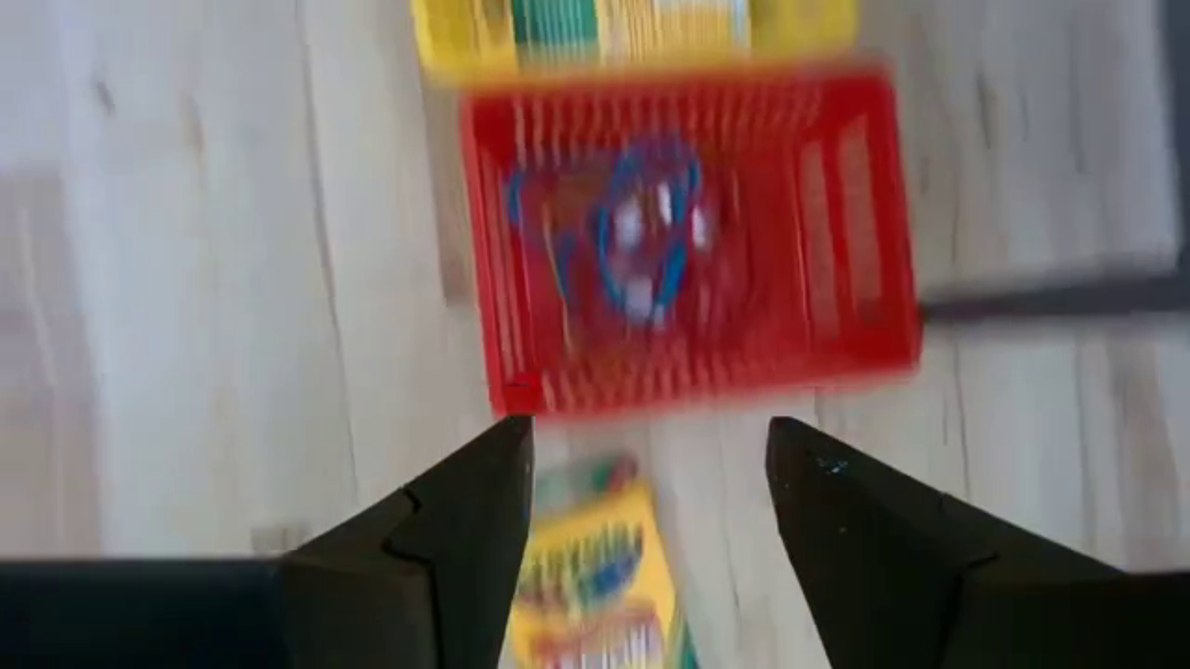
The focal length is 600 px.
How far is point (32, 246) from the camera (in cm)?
23.0
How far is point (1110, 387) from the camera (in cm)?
28.9
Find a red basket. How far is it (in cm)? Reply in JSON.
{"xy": [787, 131], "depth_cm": 24.9}
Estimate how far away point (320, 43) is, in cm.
24.3
